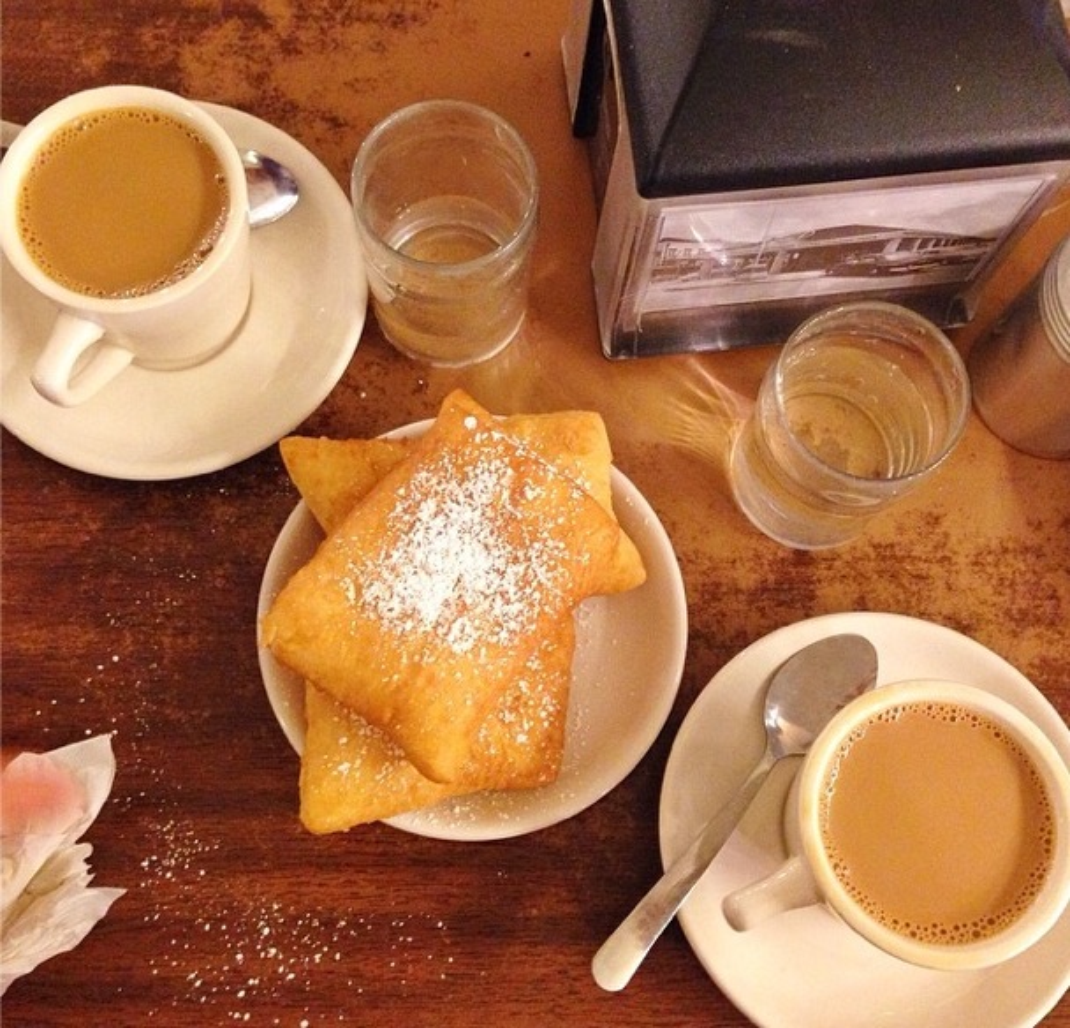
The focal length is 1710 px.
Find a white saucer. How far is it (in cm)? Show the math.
Position in the image: (599, 683)
Endpoints: (275, 708), (680, 669)
Size in pixels = sqrt((680 - 275)**2 + (708 - 669)**2) = 407 px
Physical size ~ 13.9 cm
Distance = focal length * physical size / size in pixels = 1710 * 13.9 / 407 = 58.4 cm
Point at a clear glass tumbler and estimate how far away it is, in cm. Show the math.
Position in the image: (447, 227)
Endpoints: (437, 101), (454, 365)
Size in pixels = sqrt((454 - 437)**2 + (365 - 101)**2) = 265 px
Physical size ~ 9.6 cm
Distance = focal length * physical size / size in pixels = 1710 * 9.6 / 265 = 61.9 cm
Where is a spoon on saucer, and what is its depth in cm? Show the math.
Position in the image: (785, 736)
Endpoints: (602, 986), (856, 638)
Size in pixels = sqrt((856 - 602)**2 + (986 - 638)**2) = 431 px
Physical size ~ 14.5 cm
Distance = focal length * physical size / size in pixels = 1710 * 14.5 / 431 = 57.5 cm
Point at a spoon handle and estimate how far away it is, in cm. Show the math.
Position in the image: (673, 889)
Endpoints: (599, 984), (773, 757)
Size in pixels = sqrt((773 - 599)**2 + (984 - 757)**2) = 286 px
Physical size ~ 9.3 cm
Distance = focal length * physical size / size in pixels = 1710 * 9.3 / 286 = 55.6 cm
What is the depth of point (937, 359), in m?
0.606
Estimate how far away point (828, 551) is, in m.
0.620
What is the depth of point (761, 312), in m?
0.628
